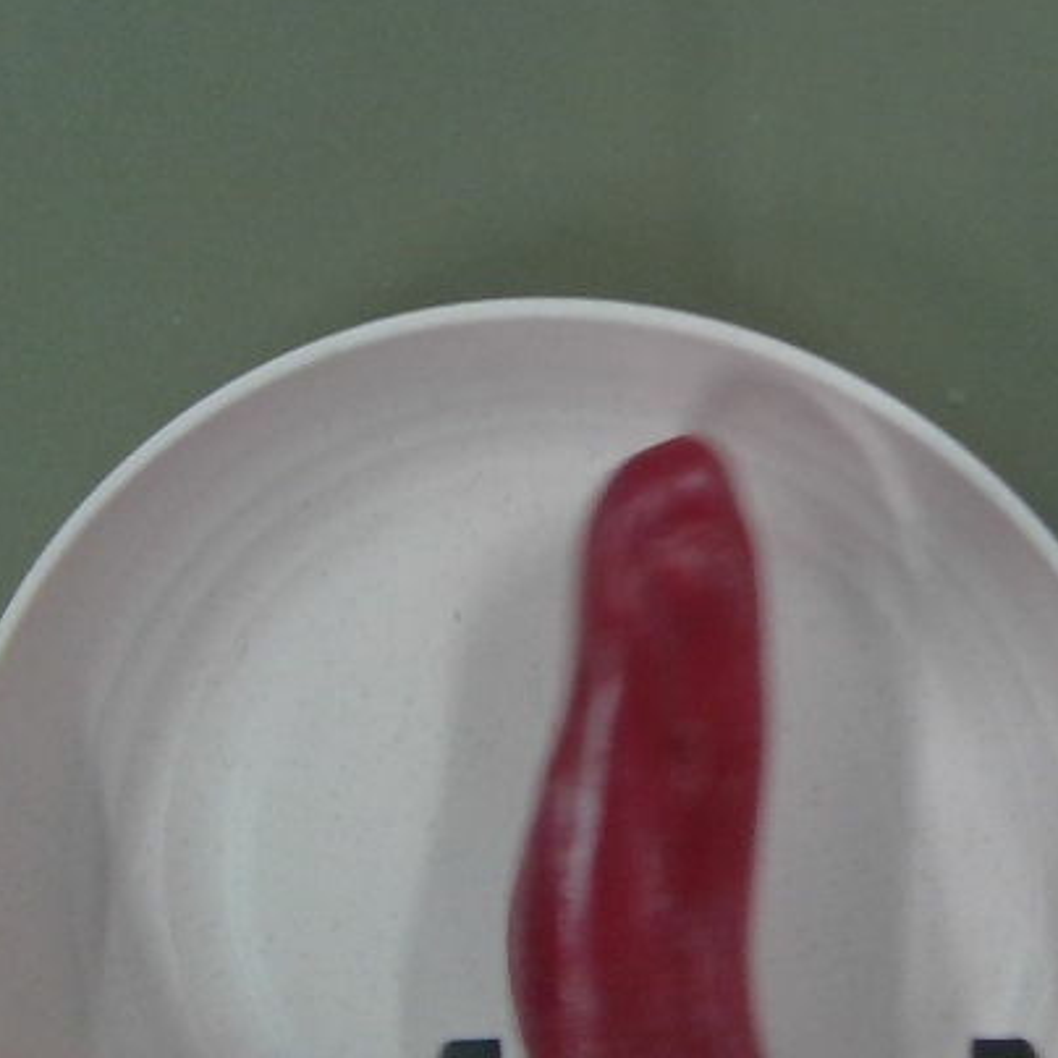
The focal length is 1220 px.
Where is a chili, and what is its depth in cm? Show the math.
Location: (650, 773)
Edges: (555, 747), (762, 749)
Size in pixels = √((762 - 555)² + (749 - 747)²) = 207 px
Real size ≈ 3.4 cm
Depth = focal length · real size / size in pixels = 1220 · 3.4 / 207 = 20.0 cm
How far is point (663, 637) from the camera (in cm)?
19.5
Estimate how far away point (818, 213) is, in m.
0.205
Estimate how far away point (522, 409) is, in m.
0.196
